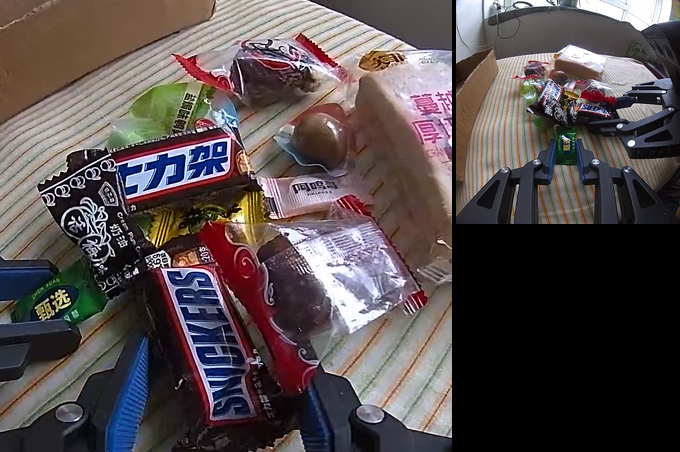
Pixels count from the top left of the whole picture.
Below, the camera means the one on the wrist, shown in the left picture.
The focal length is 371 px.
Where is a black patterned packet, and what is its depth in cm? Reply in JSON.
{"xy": [91, 224], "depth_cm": 12.5}
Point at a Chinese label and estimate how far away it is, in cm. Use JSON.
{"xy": [176, 168], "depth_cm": 14.0}
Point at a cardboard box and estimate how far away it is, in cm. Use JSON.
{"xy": [45, 50], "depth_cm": 18.2}
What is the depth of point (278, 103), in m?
0.19
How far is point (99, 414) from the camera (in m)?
0.08
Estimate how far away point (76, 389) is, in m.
0.12
